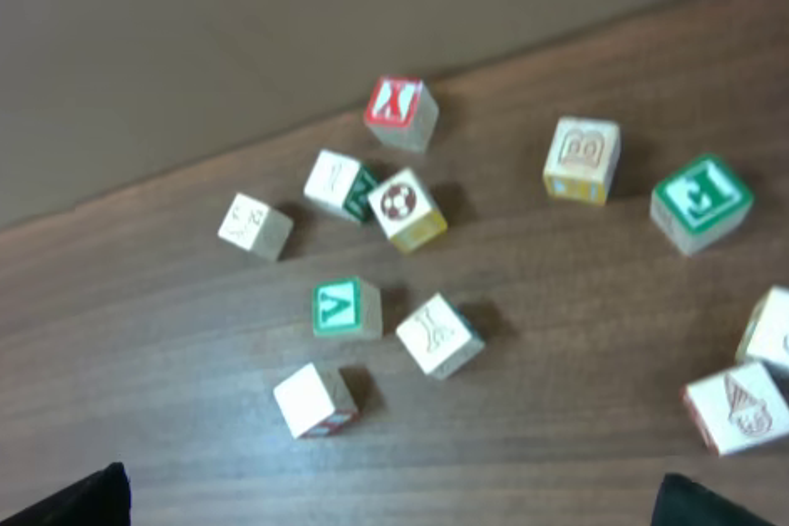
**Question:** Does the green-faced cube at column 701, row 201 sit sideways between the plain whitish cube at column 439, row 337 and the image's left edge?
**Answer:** No.

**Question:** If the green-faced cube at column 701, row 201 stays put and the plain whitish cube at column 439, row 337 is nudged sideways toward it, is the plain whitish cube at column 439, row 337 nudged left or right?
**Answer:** Right.

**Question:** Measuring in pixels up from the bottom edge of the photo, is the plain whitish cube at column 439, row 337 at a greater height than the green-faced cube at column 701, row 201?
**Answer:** No.

